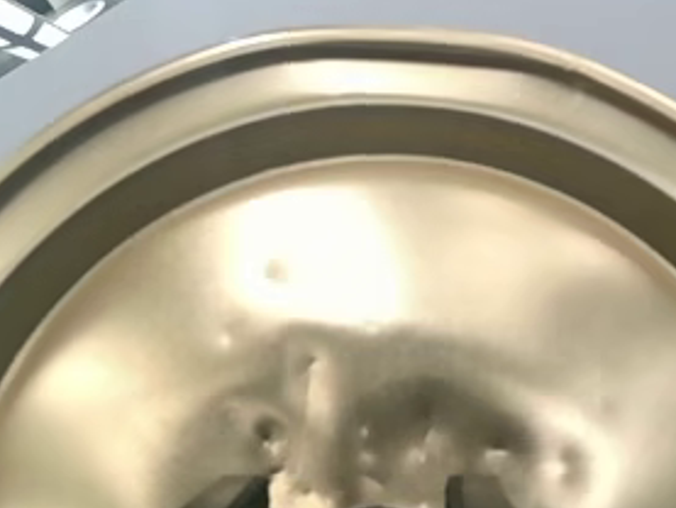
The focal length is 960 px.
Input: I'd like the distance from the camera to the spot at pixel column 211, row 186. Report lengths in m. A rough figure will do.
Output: 0.16 m
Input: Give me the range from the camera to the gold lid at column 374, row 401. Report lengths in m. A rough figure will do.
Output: 0.15 m
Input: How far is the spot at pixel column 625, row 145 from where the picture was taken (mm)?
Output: 140 mm
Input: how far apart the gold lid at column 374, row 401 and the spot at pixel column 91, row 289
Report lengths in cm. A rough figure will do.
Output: 5 cm
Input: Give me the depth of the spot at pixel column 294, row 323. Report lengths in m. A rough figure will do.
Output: 0.15 m
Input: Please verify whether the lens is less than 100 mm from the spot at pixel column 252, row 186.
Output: nope
